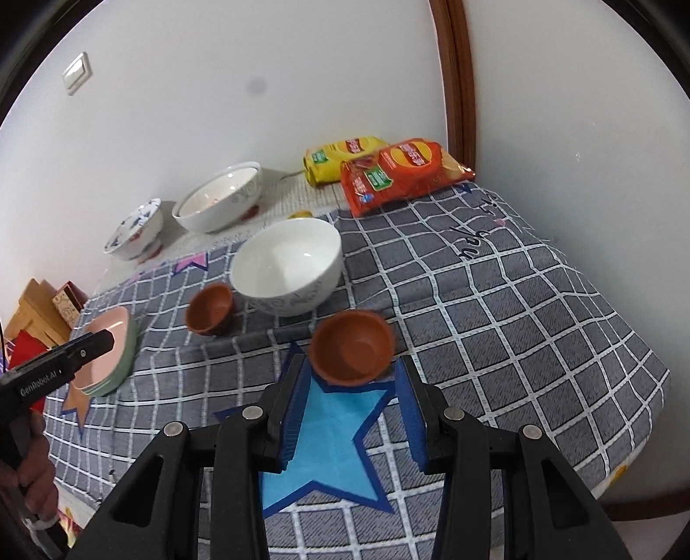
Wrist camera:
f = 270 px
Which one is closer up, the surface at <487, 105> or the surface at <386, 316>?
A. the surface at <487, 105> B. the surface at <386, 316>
B.
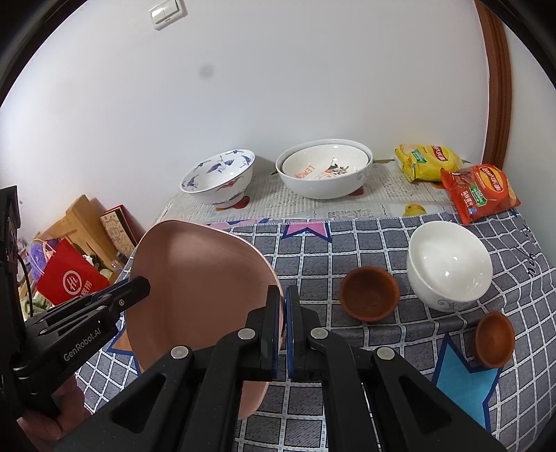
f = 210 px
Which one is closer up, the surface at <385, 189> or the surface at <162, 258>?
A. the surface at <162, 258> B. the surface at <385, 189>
A.
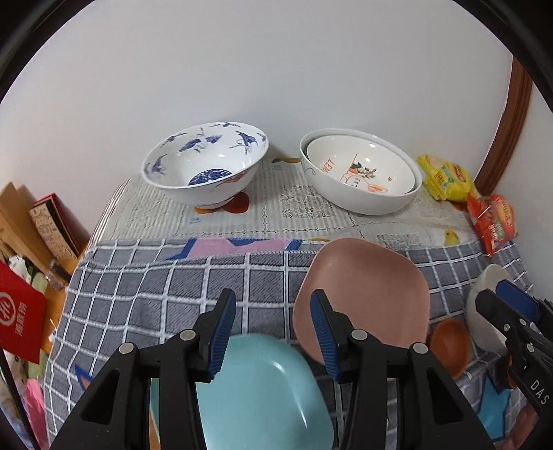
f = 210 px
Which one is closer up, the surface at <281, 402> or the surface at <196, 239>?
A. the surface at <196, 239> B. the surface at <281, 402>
B.
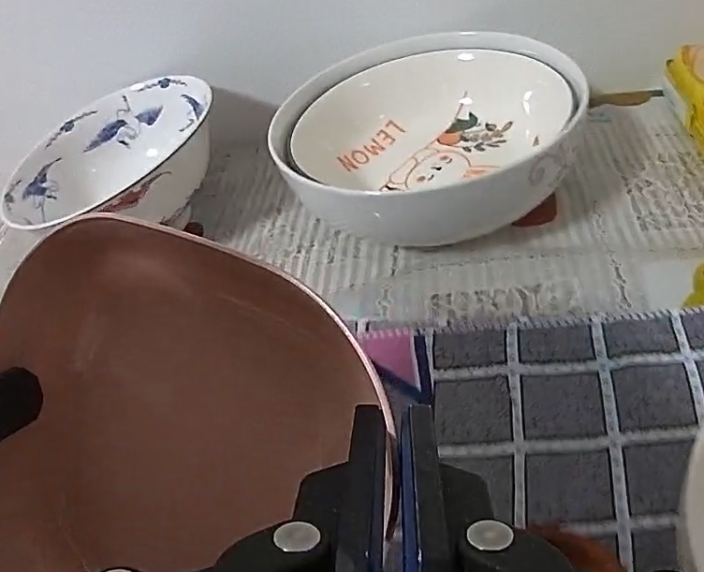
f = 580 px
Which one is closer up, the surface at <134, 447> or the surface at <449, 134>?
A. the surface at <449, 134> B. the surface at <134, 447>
B.
